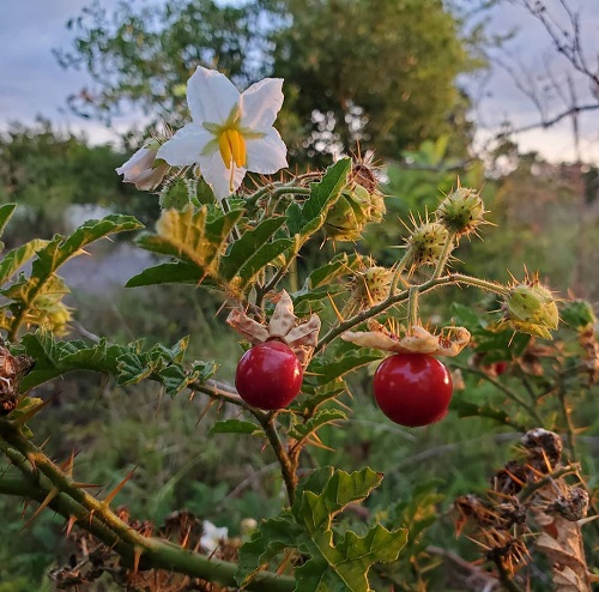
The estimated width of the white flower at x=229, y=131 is three centimetres.
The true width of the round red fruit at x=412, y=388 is two centimetres.
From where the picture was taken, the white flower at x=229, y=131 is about twenty-five centimetres away.
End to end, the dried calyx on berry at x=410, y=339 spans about three centimetres.
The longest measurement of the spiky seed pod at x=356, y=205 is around two centimetres.
